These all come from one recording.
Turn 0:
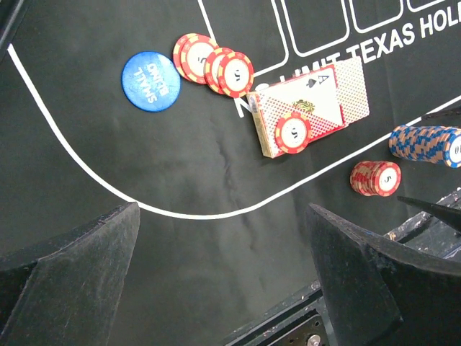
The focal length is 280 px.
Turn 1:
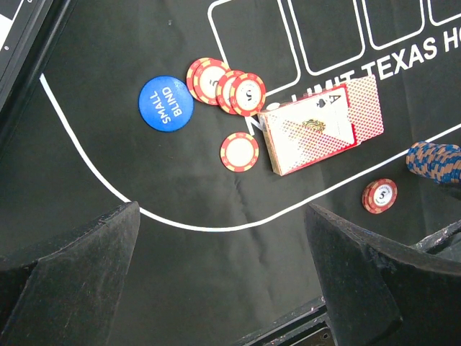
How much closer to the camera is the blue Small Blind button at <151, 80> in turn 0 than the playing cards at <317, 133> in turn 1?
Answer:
42mm
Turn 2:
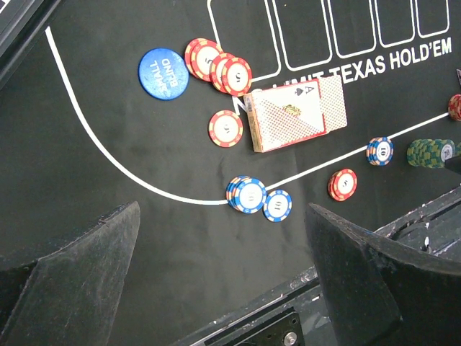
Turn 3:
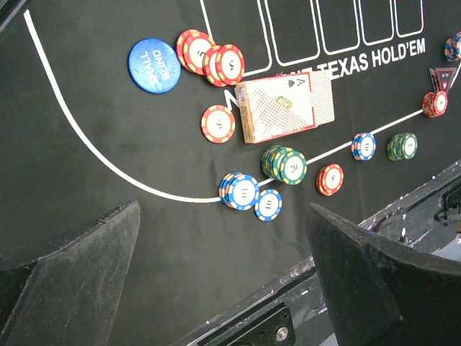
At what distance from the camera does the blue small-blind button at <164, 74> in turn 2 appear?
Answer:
275mm
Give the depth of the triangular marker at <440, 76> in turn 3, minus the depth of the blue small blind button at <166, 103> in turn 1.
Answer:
227mm
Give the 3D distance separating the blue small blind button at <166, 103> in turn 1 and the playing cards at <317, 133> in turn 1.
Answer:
149mm
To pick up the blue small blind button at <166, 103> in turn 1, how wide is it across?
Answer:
49mm
